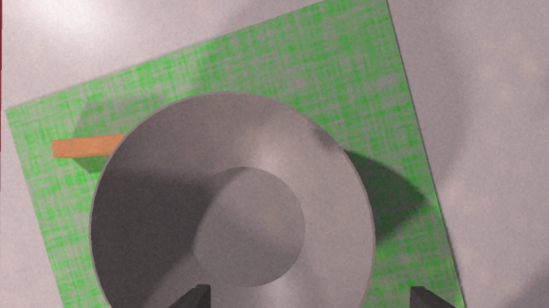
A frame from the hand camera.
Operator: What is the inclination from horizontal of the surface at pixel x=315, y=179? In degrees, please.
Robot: 38
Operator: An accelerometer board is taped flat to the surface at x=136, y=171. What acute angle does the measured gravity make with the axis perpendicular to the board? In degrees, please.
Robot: 52
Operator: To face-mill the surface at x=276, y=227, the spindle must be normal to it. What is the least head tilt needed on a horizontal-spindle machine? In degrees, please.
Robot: 90
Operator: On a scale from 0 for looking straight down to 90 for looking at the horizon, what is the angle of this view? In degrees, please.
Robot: 11
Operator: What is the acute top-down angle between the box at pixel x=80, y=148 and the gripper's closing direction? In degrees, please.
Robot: 5
